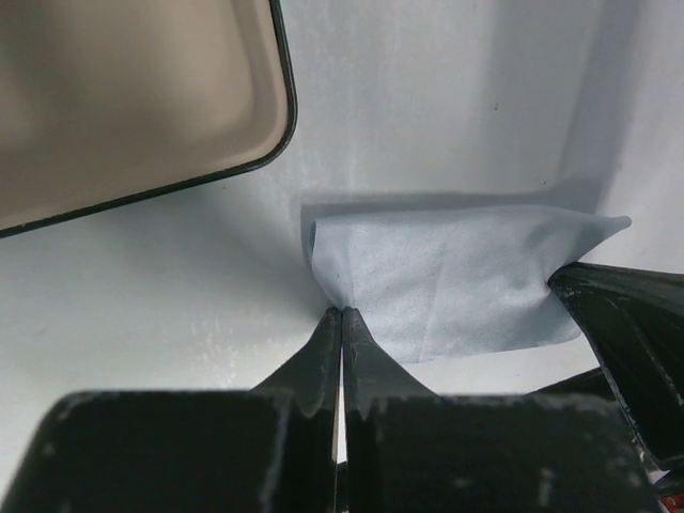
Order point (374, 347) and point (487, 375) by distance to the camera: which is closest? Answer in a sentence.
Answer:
Looking at point (374, 347) and point (487, 375), the camera sits closer to point (374, 347).
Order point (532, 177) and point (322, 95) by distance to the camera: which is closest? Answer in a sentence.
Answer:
Looking at point (532, 177) and point (322, 95), the camera sits closer to point (322, 95).
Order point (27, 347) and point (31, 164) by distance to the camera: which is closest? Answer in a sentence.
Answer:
Looking at point (27, 347) and point (31, 164), the camera sits closer to point (31, 164).
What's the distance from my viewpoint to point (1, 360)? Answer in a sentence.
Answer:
Point (1, 360) is at a depth of 4.5 inches.
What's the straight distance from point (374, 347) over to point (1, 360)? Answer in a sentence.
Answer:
The distance from point (374, 347) to point (1, 360) is 4.1 inches.
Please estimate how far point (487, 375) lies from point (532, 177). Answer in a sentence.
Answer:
The 3D distance between point (487, 375) and point (532, 177) comes to 4.2 inches.
